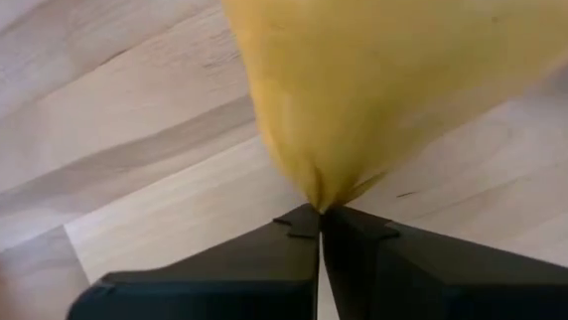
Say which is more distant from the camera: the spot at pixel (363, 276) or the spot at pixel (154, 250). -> The spot at pixel (154, 250) is deeper.
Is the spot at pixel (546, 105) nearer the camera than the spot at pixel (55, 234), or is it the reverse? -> The spot at pixel (546, 105) is closest.
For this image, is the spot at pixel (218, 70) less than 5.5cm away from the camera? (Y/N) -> N
